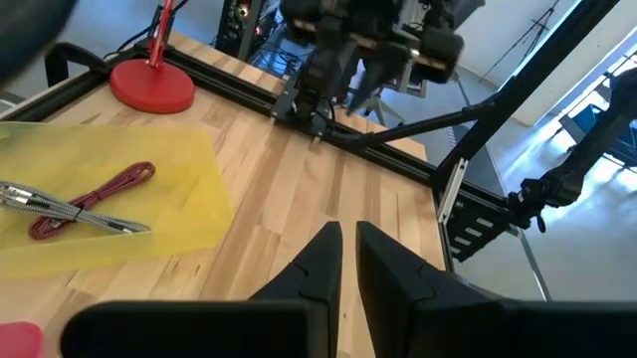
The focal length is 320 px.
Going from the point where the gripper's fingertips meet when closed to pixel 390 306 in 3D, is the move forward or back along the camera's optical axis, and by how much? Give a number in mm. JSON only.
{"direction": "back", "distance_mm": 39}

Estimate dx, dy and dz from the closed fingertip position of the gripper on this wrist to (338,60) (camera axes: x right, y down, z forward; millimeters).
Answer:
(9, -148, 229)

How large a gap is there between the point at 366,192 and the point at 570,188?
47.7 centimetres

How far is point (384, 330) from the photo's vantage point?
0.248 ft

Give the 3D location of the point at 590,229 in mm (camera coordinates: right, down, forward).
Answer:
(2621, 455, 3092)

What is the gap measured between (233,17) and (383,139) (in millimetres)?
2070

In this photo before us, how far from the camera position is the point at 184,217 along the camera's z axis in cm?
46.9

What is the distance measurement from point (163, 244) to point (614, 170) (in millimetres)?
6340

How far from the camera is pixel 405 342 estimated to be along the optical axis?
63mm

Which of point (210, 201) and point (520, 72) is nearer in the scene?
point (210, 201)

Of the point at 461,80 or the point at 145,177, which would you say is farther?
the point at 461,80

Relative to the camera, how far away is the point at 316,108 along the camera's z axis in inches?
27.90

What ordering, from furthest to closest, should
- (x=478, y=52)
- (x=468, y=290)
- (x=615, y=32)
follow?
(x=478, y=52) > (x=615, y=32) > (x=468, y=290)

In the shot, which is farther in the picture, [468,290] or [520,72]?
[520,72]

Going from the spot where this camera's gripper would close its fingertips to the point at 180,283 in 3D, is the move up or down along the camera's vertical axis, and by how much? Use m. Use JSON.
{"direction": "down", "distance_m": 0.109}

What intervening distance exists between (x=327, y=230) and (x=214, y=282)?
37.3 cm

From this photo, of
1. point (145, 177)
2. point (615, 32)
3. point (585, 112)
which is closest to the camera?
point (145, 177)

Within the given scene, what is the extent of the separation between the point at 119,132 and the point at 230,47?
2126 mm

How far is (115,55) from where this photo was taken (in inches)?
24.73

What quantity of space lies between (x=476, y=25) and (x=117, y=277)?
5365 millimetres

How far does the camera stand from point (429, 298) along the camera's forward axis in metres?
0.058

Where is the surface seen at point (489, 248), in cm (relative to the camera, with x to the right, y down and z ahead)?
(116.9, 45.6, 222.1)

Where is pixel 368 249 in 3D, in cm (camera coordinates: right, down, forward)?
(1.3, 1.8, 8.6)

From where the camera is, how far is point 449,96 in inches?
163.44

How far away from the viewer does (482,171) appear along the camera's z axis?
314.8 cm

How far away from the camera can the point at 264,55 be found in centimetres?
249.0

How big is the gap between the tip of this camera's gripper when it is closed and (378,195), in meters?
0.591
